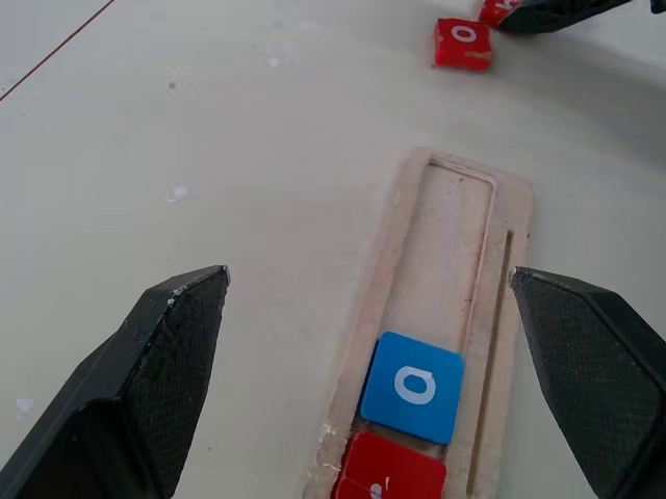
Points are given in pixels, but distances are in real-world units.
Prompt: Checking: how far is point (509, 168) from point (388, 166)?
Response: around 0.060 metres

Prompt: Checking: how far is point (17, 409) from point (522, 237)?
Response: around 0.196 metres

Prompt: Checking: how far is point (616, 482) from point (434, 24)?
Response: around 0.245 metres

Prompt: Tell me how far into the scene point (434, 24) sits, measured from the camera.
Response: around 0.239 metres

